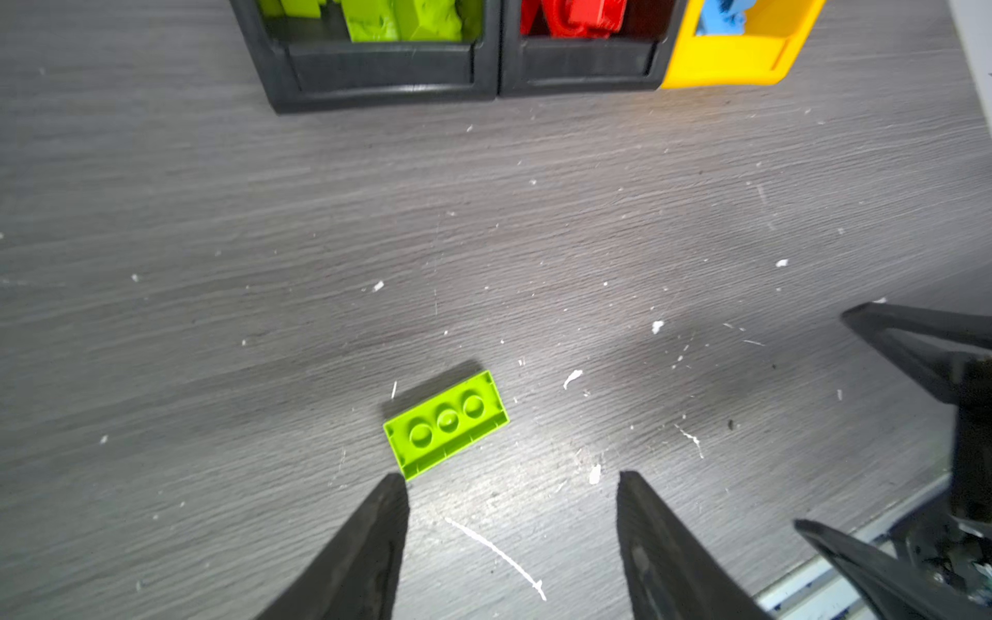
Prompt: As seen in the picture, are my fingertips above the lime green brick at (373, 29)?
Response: no

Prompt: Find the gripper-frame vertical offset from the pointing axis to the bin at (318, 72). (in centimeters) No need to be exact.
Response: up: 10 centimeters

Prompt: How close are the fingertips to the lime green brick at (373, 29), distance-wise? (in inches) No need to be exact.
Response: 9 inches

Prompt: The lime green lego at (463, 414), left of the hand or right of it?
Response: left

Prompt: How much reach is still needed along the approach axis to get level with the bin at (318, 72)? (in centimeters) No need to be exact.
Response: 14 centimeters

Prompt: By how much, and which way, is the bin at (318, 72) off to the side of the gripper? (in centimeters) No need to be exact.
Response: left: 9 centimeters

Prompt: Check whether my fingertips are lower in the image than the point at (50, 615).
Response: no

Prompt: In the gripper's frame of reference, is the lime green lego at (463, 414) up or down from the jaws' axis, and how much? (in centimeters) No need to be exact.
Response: down: 6 centimeters

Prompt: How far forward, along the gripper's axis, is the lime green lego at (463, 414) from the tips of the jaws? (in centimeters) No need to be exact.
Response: 9 centimeters

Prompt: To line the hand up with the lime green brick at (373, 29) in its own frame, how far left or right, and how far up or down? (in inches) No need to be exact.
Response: left: 3 inches; up: 5 inches

